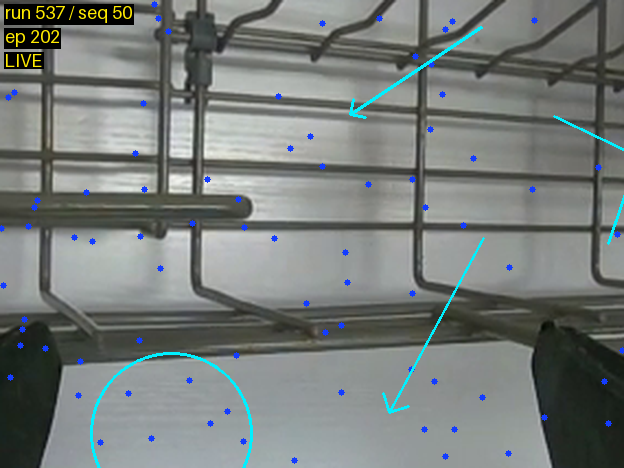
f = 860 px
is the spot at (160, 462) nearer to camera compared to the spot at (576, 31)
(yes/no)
yes
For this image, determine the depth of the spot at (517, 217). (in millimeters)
468
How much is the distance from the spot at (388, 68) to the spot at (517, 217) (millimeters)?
110
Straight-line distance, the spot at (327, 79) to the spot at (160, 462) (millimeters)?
198
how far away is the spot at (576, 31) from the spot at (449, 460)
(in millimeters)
247
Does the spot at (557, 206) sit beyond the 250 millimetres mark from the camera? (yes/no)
yes
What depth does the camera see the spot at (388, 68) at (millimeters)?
434
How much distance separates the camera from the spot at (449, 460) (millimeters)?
453
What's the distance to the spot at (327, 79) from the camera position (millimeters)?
421
